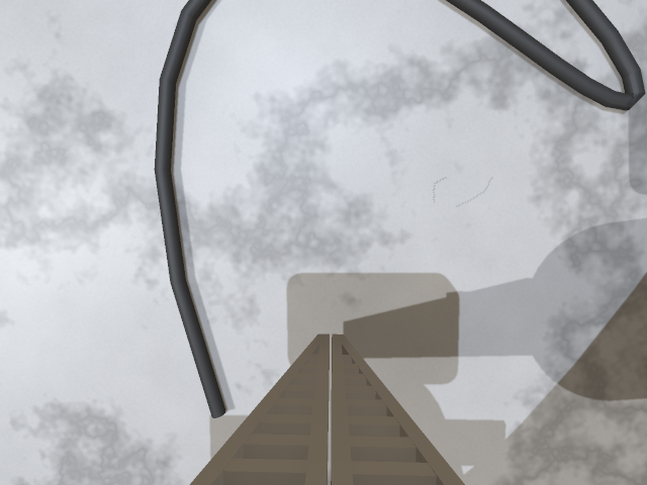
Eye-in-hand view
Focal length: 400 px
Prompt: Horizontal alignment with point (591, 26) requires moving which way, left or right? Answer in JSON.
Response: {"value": "right"}

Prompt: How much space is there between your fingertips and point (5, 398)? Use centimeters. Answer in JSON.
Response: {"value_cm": 12.9}

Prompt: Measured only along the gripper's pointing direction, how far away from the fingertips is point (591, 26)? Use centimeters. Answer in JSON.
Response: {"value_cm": 0.8}

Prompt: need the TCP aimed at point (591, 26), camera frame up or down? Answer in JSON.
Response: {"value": "up"}

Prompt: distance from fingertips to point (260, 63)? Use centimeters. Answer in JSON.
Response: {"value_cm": 10.5}

